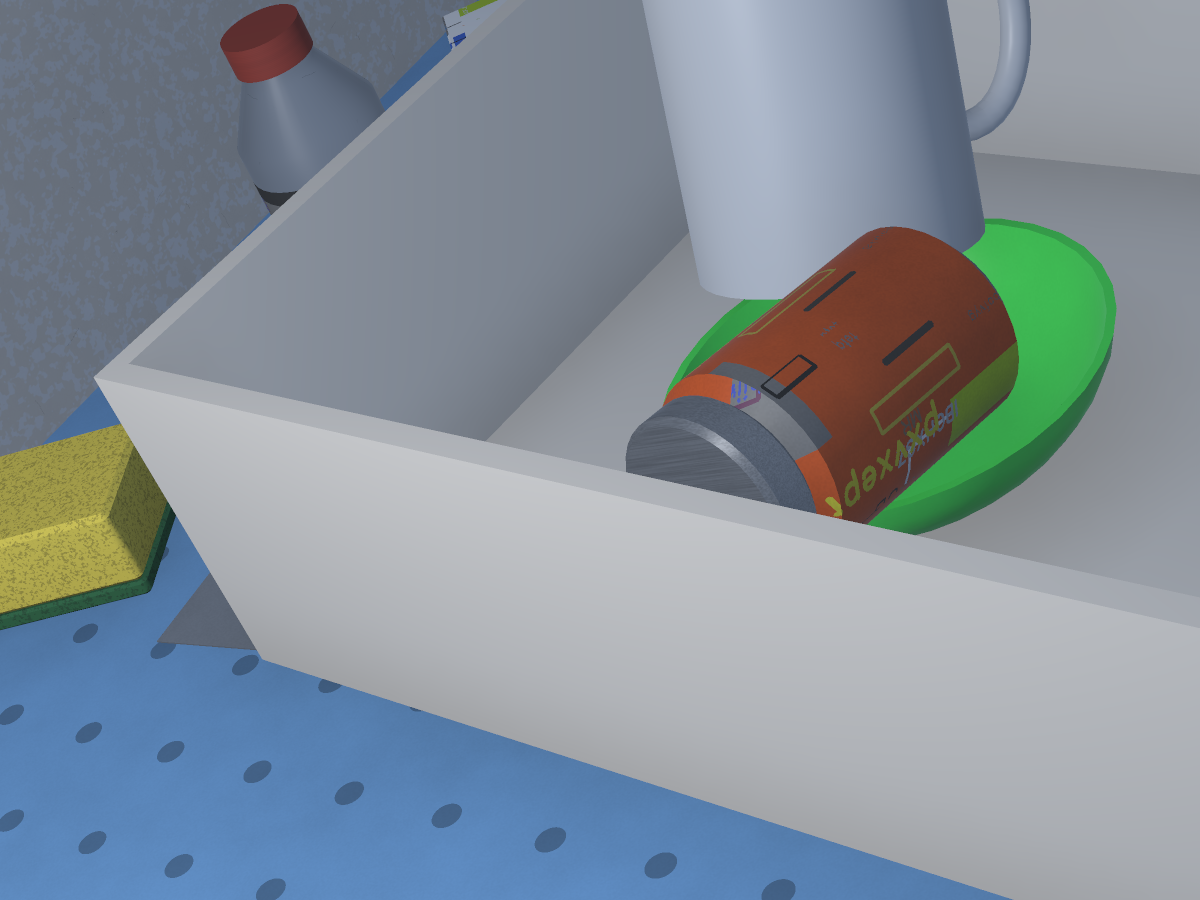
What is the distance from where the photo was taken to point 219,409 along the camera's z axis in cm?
82.2

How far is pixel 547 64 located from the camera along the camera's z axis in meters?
0.97

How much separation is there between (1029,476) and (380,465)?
0.19 metres

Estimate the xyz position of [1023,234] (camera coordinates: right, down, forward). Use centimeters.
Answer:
(13.2, -6.7, 88.5)

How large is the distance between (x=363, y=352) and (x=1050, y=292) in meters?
0.22

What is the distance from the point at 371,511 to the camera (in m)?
0.80

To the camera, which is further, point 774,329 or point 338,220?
point 338,220

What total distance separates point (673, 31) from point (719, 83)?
22 millimetres

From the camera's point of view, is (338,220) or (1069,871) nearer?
(1069,871)

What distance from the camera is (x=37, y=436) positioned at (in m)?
1.46

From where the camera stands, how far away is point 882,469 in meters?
0.77

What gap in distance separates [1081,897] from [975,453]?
0.637ft

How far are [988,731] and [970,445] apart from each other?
202mm

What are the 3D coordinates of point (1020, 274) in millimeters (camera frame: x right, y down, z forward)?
(132, -55, 889)

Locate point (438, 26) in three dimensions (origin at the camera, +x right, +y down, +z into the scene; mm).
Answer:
(-94, -248, 1659)

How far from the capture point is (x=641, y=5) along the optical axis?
1.00 meters

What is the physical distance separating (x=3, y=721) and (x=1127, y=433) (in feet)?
1.27

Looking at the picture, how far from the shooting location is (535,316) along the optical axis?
0.98 m

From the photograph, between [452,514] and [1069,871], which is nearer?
[1069,871]

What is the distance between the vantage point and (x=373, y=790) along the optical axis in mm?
854

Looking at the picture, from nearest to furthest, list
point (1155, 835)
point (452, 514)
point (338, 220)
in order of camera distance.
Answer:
point (1155, 835)
point (452, 514)
point (338, 220)

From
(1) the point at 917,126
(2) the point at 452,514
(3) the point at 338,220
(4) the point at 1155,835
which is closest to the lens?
(4) the point at 1155,835

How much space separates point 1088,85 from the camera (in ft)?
3.09
